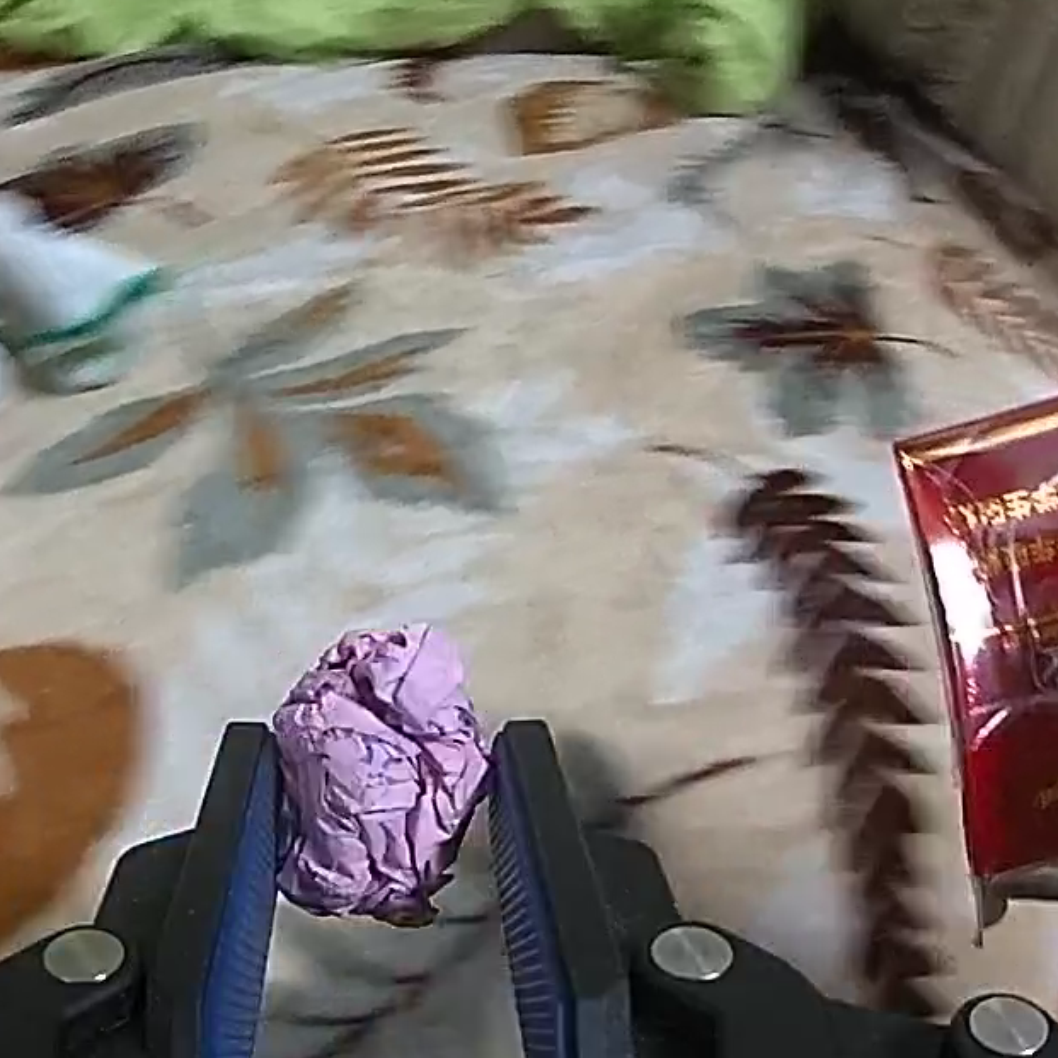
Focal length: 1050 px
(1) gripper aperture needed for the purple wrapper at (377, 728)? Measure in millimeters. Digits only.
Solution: 22
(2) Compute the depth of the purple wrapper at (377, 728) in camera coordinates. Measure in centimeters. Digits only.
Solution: 11.2
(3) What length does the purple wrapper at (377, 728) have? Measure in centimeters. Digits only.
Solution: 3.2
